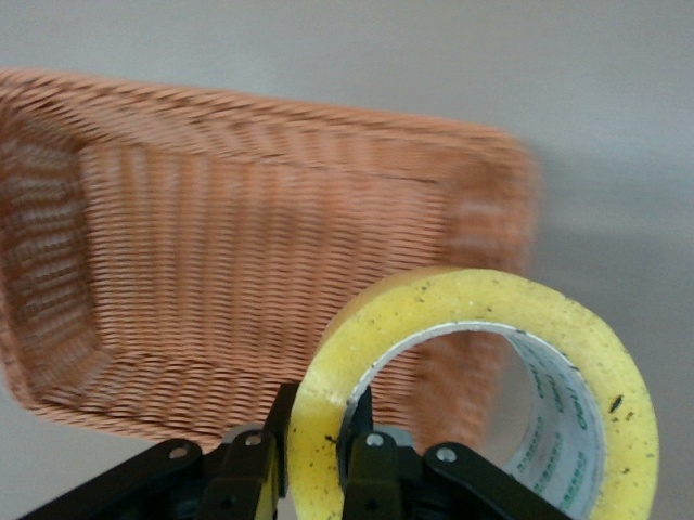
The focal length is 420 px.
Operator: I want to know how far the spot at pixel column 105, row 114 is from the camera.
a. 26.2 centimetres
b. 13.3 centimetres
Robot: a
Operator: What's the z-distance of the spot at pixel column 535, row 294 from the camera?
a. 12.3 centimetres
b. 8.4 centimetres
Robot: a
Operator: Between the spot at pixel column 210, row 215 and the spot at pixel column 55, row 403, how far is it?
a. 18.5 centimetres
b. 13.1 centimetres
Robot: a
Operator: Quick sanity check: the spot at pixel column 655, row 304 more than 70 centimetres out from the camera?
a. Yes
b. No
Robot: b
